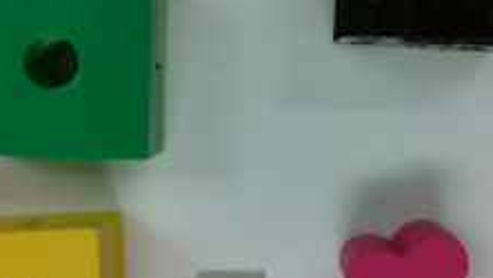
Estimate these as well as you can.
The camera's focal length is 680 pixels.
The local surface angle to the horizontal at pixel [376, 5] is 4 degrees.
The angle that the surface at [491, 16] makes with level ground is 2 degrees.
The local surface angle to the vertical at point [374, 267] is 87 degrees.
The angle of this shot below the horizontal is 84 degrees.
